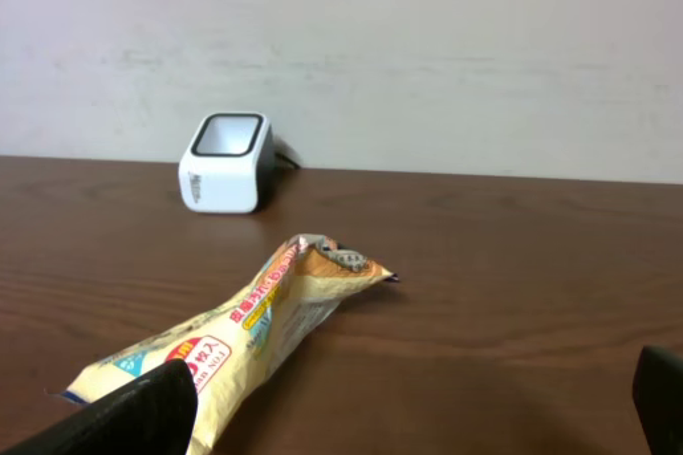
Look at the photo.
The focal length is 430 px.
Moving straight along its axis, the tool tip reaches the level of the white barcode scanner after 40 cm.
In the gripper's forward direction, the gap from the tips to the yellow snack bag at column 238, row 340 measures 12 cm.
Relative to the gripper, the white barcode scanner is on the left.
I need to move sideways to line up with the yellow snack bag, and the move is 9 cm left.
